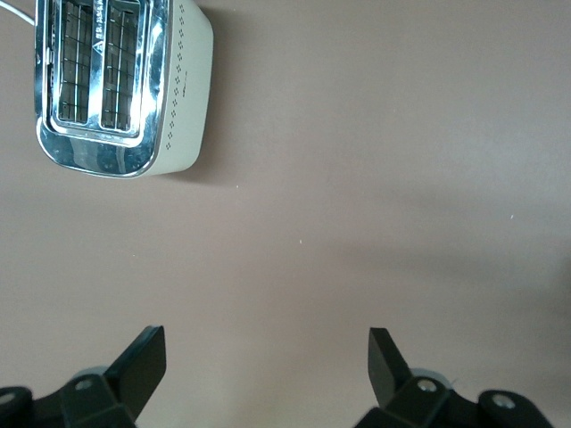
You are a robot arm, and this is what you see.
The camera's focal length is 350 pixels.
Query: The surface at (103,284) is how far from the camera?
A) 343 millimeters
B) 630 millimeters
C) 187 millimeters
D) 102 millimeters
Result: B) 630 millimeters
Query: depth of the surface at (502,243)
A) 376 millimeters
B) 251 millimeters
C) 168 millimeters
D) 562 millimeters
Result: D) 562 millimeters
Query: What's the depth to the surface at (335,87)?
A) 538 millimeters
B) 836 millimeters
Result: A) 538 millimeters
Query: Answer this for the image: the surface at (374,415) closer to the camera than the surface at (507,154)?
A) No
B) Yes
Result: B) Yes
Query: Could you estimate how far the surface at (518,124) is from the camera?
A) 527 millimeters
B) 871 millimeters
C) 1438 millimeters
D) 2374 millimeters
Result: A) 527 millimeters
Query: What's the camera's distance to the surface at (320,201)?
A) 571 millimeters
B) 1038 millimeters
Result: A) 571 millimeters
